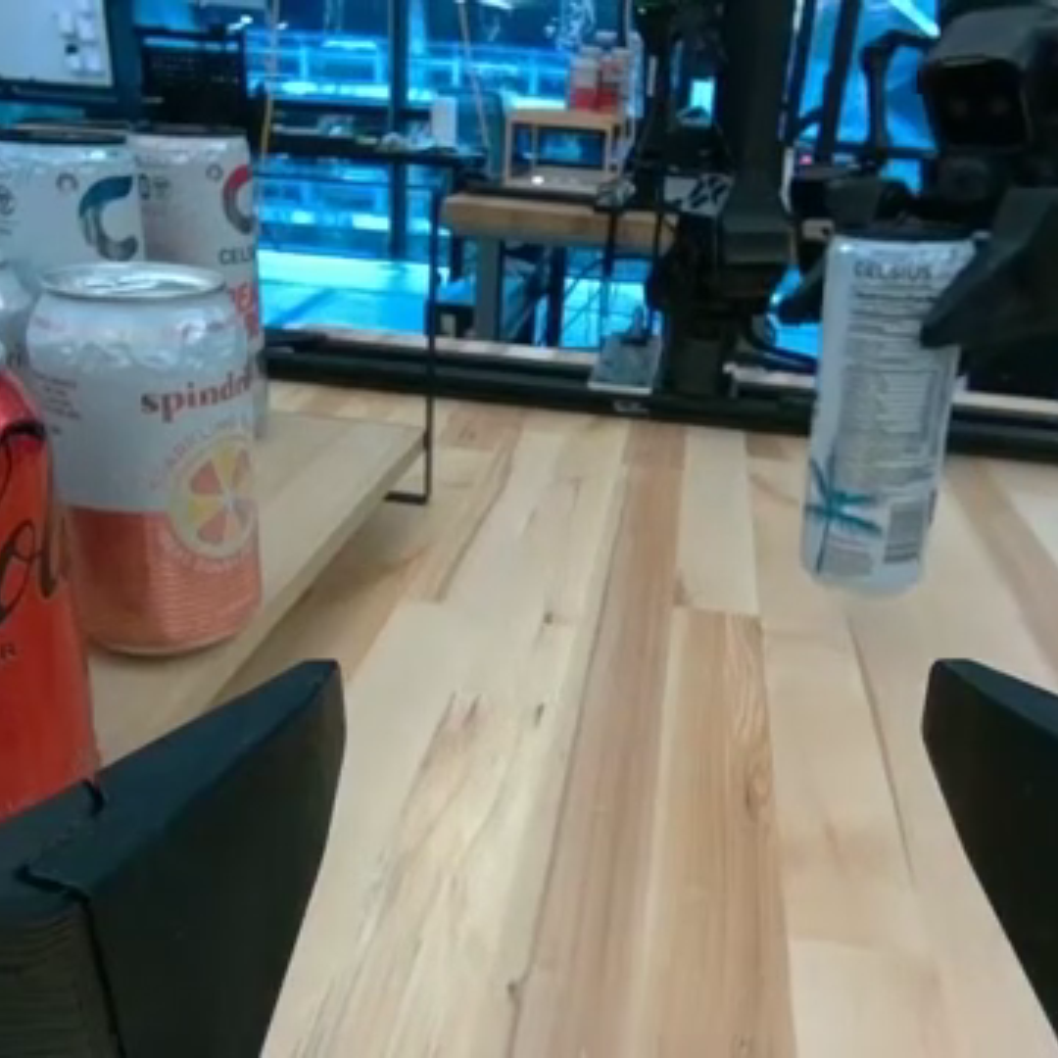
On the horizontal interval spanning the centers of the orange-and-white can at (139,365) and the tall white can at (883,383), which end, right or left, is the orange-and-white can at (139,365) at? left
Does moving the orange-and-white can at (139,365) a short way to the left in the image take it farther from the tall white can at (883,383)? yes
